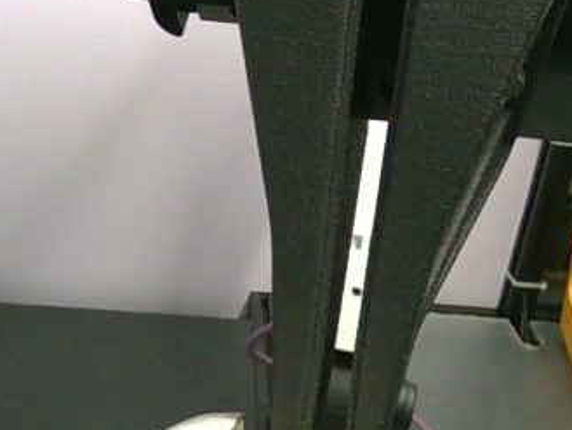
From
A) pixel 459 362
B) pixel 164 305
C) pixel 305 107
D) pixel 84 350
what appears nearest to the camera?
pixel 305 107

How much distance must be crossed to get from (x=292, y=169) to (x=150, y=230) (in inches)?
27.58

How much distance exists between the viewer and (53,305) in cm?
80.2

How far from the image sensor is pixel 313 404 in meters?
0.11

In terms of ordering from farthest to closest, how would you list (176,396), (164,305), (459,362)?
(164,305) > (459,362) > (176,396)

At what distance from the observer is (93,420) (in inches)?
23.63

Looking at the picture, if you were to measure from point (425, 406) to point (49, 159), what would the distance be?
1.403 feet

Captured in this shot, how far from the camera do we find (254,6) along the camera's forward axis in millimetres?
91

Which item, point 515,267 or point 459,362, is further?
point 515,267

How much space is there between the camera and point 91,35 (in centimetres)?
70.6

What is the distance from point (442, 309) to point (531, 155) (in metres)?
0.19

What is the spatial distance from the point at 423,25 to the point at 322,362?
4.7cm

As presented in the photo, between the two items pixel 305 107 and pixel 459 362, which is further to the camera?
pixel 459 362

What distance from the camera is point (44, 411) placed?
60.2 centimetres

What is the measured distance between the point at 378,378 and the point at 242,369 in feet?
1.97

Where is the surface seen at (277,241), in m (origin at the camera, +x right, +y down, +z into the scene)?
(-0.001, 0.003, 0.099)

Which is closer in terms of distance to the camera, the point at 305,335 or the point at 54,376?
the point at 305,335

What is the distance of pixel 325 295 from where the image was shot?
0.10m

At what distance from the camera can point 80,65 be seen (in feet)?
2.35

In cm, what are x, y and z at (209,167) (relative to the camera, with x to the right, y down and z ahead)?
(-7.7, -4.6, 76.1)

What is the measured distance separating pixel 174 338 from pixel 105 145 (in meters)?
0.20

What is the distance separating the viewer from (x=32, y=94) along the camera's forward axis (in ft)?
2.37

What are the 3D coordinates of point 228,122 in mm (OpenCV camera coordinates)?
(-56, -89, 746)
